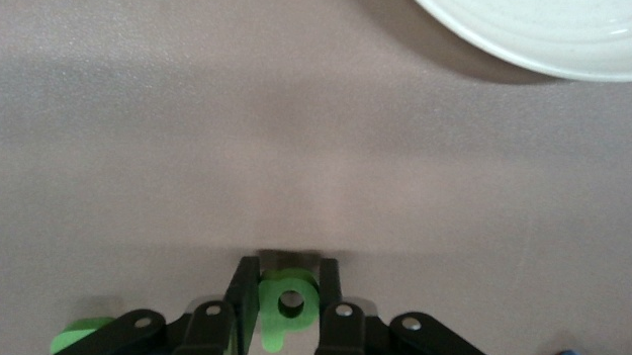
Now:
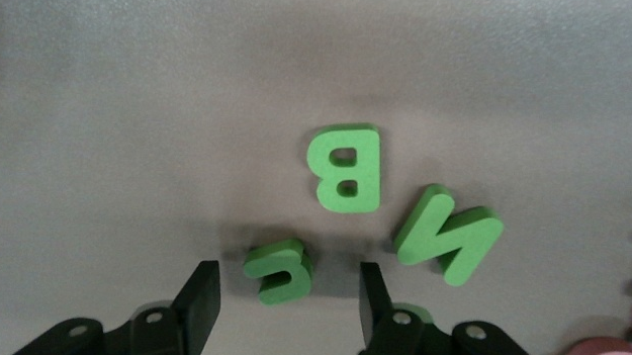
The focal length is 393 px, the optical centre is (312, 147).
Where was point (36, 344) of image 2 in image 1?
on the gripper
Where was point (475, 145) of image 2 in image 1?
hidden
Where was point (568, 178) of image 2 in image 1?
[279, 354]
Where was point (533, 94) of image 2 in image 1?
hidden
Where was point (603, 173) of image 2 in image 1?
[305, 348]
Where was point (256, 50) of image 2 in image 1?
[9, 265]
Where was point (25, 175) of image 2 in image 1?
out of view
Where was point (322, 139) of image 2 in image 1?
[61, 337]
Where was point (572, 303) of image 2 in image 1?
out of view
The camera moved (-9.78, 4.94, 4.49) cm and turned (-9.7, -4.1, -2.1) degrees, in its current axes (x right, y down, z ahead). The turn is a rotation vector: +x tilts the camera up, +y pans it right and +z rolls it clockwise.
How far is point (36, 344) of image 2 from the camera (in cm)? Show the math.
In image 1: it moves with the camera, so can't triangulate
Estimated depth ≈ 10.0 cm
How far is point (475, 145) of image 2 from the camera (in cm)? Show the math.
In image 1: hidden, so can't triangulate
Estimated depth ≈ 13.9 cm
